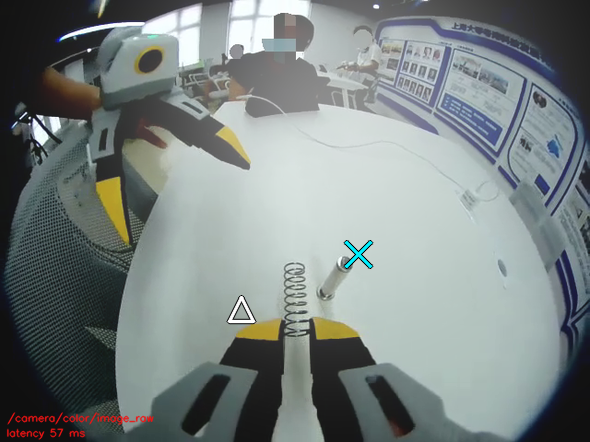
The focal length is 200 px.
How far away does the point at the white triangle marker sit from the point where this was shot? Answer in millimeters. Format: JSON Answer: {"answer_mm": 154}
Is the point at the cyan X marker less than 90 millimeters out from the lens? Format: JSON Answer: {"answer": false}
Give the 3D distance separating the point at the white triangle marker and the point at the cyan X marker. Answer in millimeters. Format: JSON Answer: {"answer_mm": 134}
